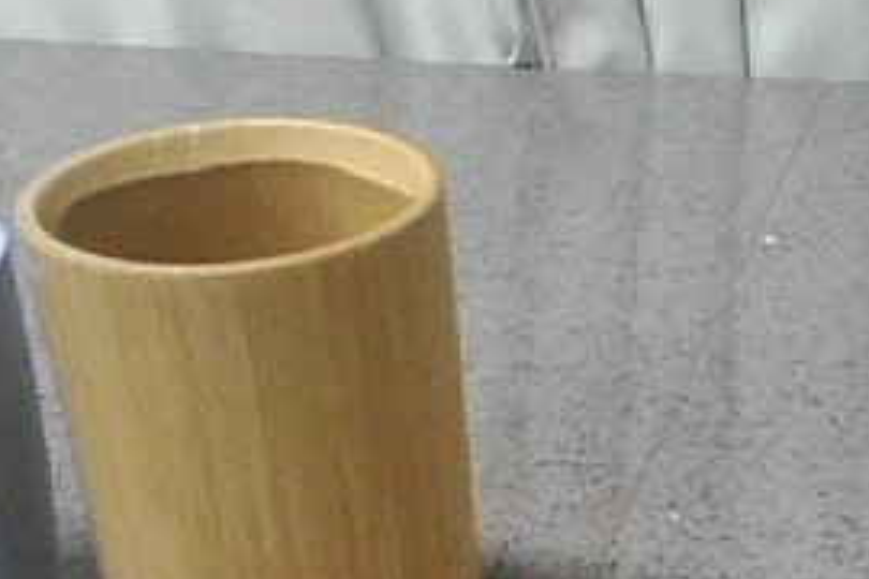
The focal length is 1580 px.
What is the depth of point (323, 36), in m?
0.841
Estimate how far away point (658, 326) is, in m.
0.553
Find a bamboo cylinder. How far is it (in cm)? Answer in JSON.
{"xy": [246, 307], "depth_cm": 28.3}
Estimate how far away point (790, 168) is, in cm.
67.8
